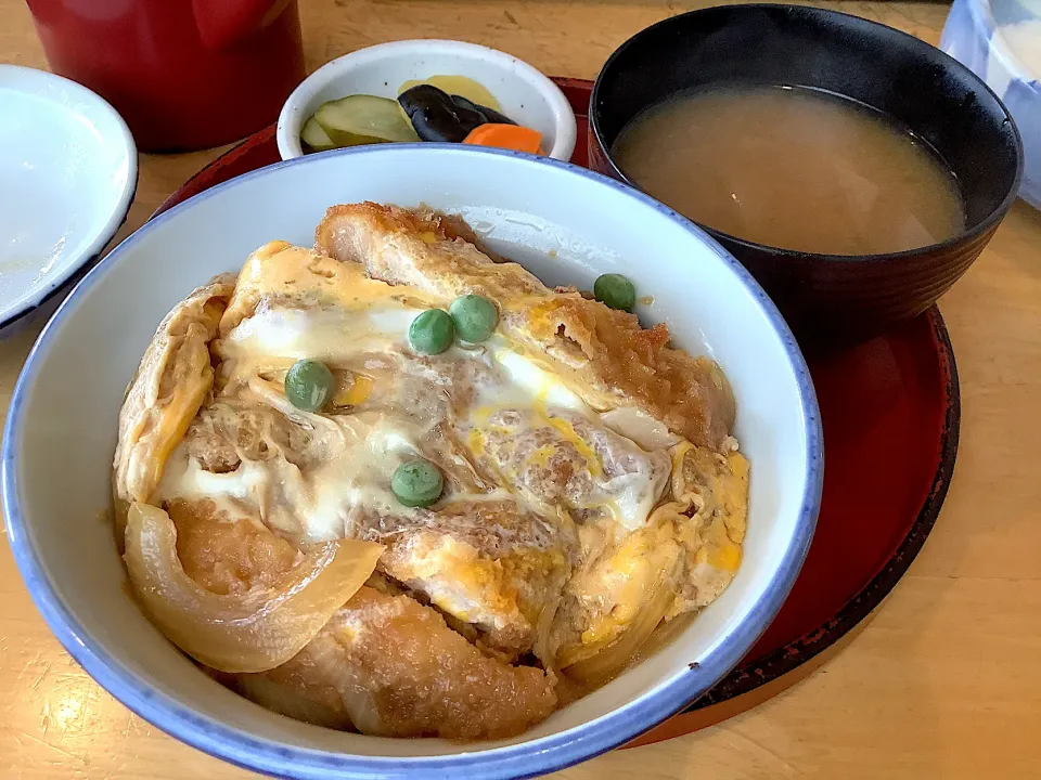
distance between the fried cutlet slice @ <540, 320> and the surface at <870, 88>:
133 millimeters
distance between the white ceramic bowl @ <425, 64> and the red lacquer tray @ <861, 469>:
192 millimeters
distance between the sliced onion @ <249, 613> and the surface at <144, 532>:
28 millimeters
distance between the surface at <282, 328> and the surface at <86, 337>:
44 millimeters
larger camera distance the white ceramic bowl @ <425, 64> or the red lacquer tray:
the white ceramic bowl
